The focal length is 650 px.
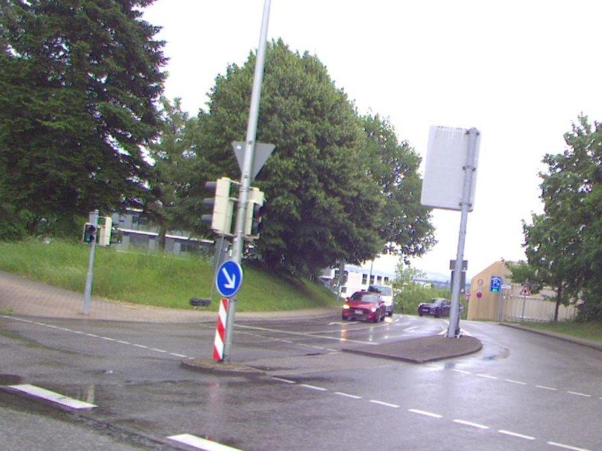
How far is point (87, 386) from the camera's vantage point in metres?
8.70

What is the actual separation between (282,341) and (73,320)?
6.47m

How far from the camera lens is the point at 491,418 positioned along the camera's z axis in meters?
8.53

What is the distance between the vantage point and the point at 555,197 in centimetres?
4001

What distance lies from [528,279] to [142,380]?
42751 millimetres

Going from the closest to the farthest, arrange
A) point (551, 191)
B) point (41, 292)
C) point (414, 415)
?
point (414, 415) → point (41, 292) → point (551, 191)

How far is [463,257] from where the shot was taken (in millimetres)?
24362

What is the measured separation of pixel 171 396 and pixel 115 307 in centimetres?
1629

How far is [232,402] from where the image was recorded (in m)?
8.39

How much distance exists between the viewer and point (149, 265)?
30.1 metres

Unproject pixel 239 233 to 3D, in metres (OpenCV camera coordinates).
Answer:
(-4.07, 0.56, 45.88)

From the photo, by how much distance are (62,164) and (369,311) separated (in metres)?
20.1

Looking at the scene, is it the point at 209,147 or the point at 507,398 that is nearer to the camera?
the point at 507,398

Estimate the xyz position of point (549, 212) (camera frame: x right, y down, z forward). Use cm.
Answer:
(1682, -102, 4254)

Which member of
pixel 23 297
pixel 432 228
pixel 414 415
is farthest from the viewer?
pixel 432 228

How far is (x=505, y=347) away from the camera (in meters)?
23.2

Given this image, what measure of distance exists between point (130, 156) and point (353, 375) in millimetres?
27983

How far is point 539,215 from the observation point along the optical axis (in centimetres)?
4797

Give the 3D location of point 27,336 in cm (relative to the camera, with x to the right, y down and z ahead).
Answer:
(-550, 223, 1418)

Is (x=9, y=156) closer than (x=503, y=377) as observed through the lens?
No

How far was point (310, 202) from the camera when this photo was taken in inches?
1486

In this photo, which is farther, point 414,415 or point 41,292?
point 41,292

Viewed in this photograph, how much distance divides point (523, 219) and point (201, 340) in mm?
34986
